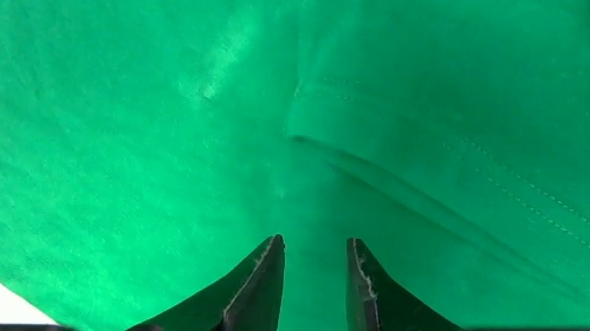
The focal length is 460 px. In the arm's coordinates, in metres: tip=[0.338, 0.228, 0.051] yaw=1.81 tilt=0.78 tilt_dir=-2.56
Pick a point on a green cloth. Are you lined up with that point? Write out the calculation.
Green cloth: at (467, 90)
Going straight down, the gripper lands at: (344, 227)
Gap right in the picture ≈ 0.045 m
Gap up in the picture ≈ 0.052 m
Picture right, in the arm's axes = (cos(yaw), sin(yaw)) = (cos(1.81), sin(1.81)) = (-0.237, 0.972)
Picture up, in the arm's axes = (-sin(yaw), cos(yaw)) = (-0.972, -0.237)
Move = gap right · picture right + gap up · picture up = 0.045 · (-0.237, 0.972) + 0.052 · (-0.972, -0.237) = (-0.061, 0.031) m
New position = tip + move = (0.338, 0.228) + (-0.061, 0.031) = (0.277, 0.259) m
Distance to move = √((-0.061)² + 0.031²) = 0.068 m
Lined up (within 0.02 m)? 0.068 ≥ 0.02, so no
